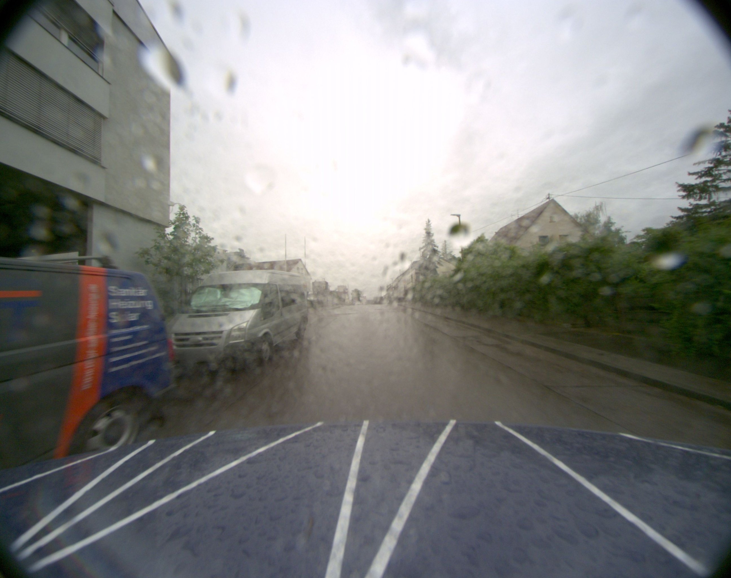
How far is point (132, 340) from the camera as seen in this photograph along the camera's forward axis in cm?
266

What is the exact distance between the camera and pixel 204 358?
4718mm

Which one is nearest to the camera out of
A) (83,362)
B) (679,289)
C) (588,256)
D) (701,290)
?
(83,362)

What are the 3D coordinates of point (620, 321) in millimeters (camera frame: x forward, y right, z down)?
(6675, 6594, 753)

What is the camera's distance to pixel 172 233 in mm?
9972

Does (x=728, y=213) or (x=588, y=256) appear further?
(x=728, y=213)

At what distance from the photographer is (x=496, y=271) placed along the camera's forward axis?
11.9 meters

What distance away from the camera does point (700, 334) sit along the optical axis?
15.0 ft

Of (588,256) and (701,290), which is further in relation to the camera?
(588,256)

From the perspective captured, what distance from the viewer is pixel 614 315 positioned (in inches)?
265

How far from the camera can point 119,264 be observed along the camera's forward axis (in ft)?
34.4

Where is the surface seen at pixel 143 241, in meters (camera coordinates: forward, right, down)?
(11.61, -10.11, -2.26)

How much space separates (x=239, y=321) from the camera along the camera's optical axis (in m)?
5.25

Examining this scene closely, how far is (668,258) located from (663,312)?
3.88 feet

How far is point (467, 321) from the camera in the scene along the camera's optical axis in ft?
40.5

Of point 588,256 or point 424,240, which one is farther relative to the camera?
point 424,240

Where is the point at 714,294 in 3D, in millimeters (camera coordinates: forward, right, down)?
(4403, 5963, 40)

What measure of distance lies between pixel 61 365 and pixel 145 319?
0.92 metres

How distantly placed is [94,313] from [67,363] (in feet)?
1.70

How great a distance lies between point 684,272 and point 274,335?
8611 millimetres

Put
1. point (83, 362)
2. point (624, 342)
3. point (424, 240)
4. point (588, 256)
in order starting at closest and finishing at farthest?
point (83, 362) → point (624, 342) → point (588, 256) → point (424, 240)

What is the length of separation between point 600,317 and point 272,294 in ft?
32.3

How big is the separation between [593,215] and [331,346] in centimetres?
4571
